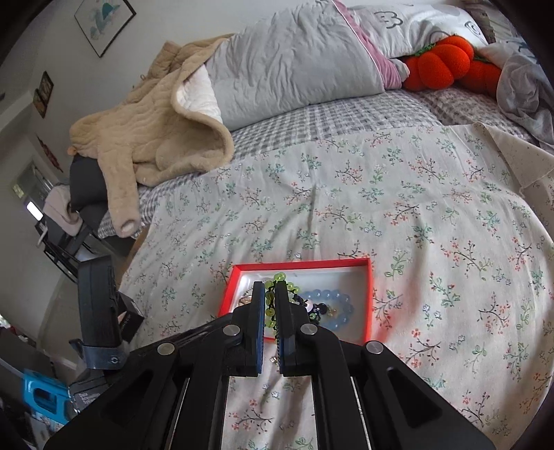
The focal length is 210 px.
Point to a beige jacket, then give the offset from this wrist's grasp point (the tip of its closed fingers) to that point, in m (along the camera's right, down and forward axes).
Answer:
(149, 128), offset (-0.596, -0.553, 0.698)

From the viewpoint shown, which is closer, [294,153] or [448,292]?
[448,292]

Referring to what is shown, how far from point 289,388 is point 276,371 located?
2.8 cm

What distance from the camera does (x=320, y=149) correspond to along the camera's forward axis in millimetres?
422

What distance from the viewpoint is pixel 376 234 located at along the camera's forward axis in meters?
0.277

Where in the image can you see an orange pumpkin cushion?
(440, 62)

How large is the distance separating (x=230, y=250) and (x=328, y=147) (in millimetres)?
292

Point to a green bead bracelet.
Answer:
(269, 304)

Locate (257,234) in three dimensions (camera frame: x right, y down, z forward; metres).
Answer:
(-0.026, 0.000, 0.396)

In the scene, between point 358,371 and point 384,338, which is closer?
point 358,371

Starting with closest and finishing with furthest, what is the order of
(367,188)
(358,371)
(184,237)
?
(358,371) < (367,188) < (184,237)

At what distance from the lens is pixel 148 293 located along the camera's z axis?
0.429m

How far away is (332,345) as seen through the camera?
6.7cm

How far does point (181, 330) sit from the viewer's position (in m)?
0.318

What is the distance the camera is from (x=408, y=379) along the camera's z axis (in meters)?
0.045

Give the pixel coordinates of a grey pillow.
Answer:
(294, 69)

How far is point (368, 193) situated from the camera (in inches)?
13.59

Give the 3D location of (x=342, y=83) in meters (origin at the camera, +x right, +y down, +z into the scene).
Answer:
(0.218, -0.459, 0.503)

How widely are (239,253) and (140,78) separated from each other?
1.520 metres

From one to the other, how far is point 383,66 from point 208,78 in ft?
2.139

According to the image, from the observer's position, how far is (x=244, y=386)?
22.8 centimetres
